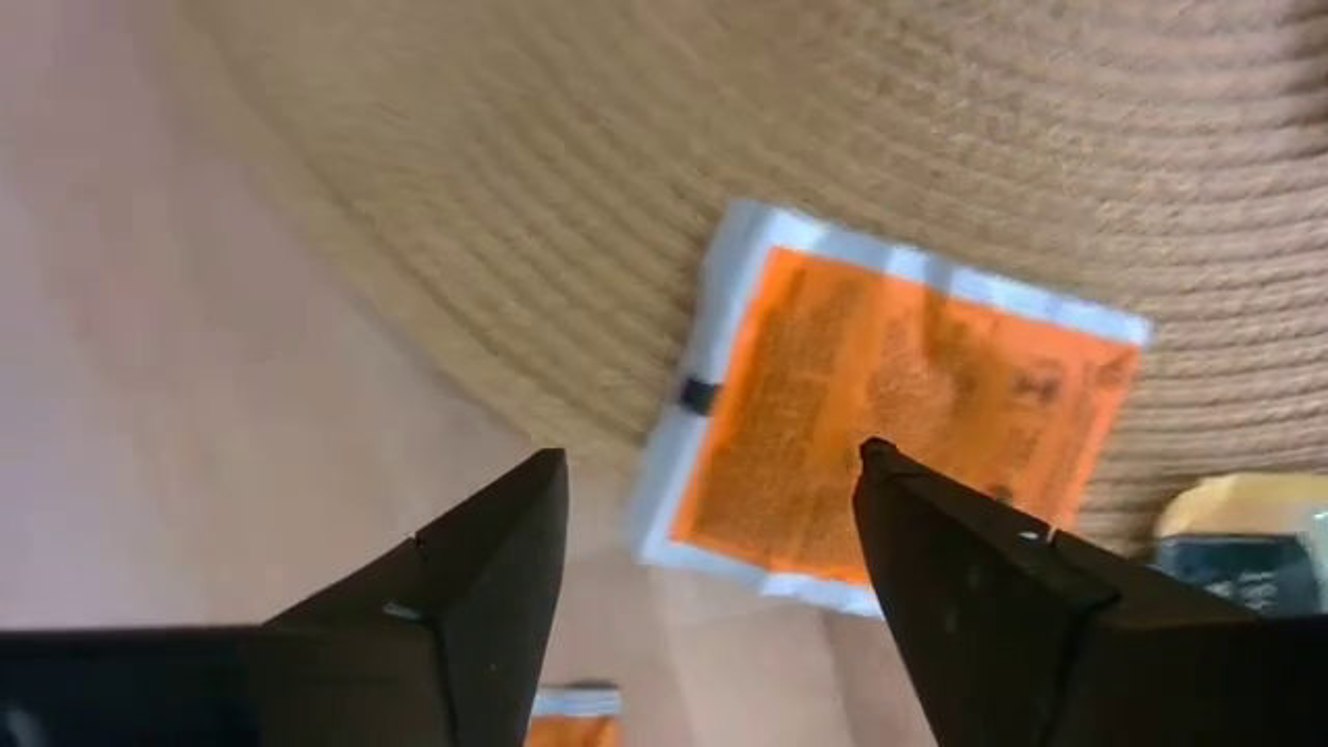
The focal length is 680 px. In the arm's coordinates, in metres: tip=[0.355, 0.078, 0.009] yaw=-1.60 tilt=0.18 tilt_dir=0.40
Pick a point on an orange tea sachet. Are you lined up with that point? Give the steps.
Orange tea sachet: at (882, 426)
Where the gripper would land: (723, 461)
Offset right in the image ≈ 0.028 m
Offset up in the image ≈ 0.008 m
Image right, in the arm's axes = (cos(yaw), sin(yaw)) = (cos(-1.60), sin(-1.60)) = (-0.029, -1.000)
Image up, in the arm's axes = (-sin(yaw), cos(yaw)) = (1.000, -0.029)
Move = offset right × image right + offset up × image up = 0.028 × (-0.029, -1.000) + 0.008 × (1.000, -0.029) = (0.007, -0.028) m
New position = tip + move = (0.355, 0.078) + (0.007, -0.028) = (0.362, 0.050) m
Length of the move = √(0.007² + (-0.028)²) = 0.029 m
Lined up (within 0.02 m)? 0.029 ≥ 0.02, so no
